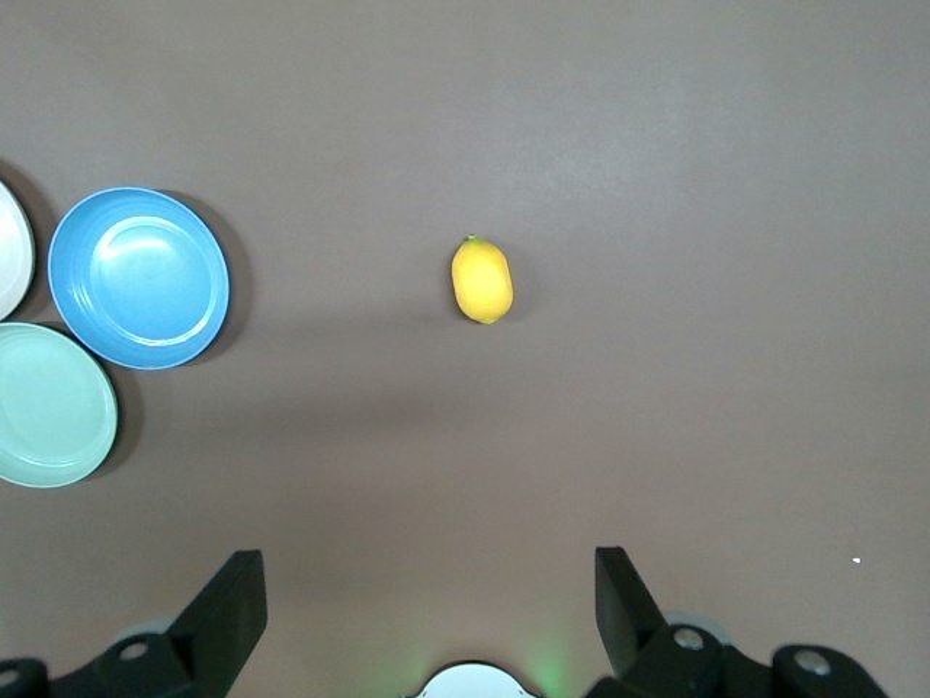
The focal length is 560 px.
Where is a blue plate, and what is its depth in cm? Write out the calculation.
Pixel: (137, 265)
Endpoints: (138, 188), (138, 368)
Size in the image = 368 - 188 = 180 px
True size ~ 19.6 cm
Depth = focal length * true size / size in the image = 560 * 19.6 / 180 = 61.0 cm
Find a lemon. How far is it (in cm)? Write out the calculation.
Pixel: (483, 284)
Endpoints: (474, 235), (489, 323)
Size in the image = sqrt((489 - 474)**2 + (323 - 235)**2) = 89 px
True size ~ 9.1 cm
Depth = focal length * true size / size in the image = 560 * 9.1 / 89 = 57.3 cm
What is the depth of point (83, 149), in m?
0.602
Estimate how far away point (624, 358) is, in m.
0.633
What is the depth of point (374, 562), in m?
0.698
